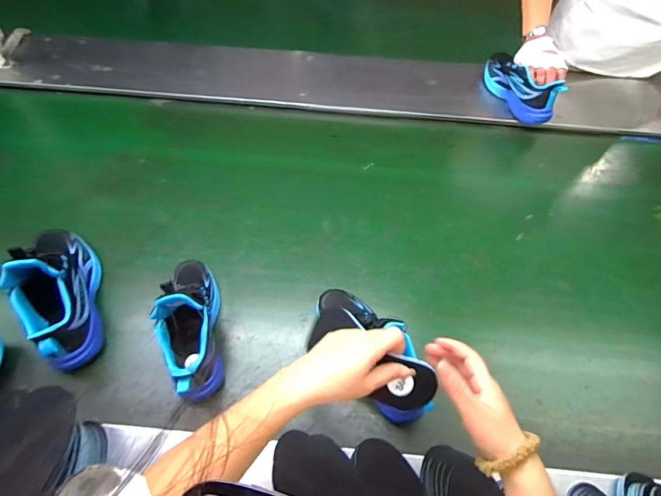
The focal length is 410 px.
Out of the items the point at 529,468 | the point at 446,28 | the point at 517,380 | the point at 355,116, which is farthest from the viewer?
the point at 446,28

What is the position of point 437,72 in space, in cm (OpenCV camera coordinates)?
(29.5, -48.6, 112.0)

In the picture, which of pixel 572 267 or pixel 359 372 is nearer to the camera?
pixel 359 372

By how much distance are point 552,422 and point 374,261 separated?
1.318 ft

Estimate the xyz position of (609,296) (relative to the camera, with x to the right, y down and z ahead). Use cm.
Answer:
(54.5, 9.4, 79.2)

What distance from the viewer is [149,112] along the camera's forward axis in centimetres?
104.4

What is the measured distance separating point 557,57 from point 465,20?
1699 millimetres

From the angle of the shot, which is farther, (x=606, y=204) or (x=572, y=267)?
(x=606, y=204)

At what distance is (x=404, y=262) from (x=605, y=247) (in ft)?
1.44

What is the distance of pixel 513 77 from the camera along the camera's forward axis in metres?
1.01

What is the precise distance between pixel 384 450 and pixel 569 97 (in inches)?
43.65

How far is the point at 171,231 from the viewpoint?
839mm

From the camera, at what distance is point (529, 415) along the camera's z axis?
0.65m

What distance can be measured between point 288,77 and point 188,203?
0.56 m

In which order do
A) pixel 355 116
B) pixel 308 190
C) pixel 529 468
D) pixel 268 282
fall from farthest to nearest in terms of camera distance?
1. pixel 355 116
2. pixel 308 190
3. pixel 268 282
4. pixel 529 468

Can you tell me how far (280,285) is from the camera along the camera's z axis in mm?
774

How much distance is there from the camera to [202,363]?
0.61 m

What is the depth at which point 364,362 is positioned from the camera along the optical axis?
38.6 centimetres

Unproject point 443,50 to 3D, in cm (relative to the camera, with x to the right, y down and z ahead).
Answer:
(65.7, -115.2, 236.7)

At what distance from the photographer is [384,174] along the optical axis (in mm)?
942

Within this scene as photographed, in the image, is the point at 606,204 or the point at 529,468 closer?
the point at 529,468

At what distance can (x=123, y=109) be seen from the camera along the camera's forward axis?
104.3 centimetres

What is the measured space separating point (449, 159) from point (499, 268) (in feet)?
0.94
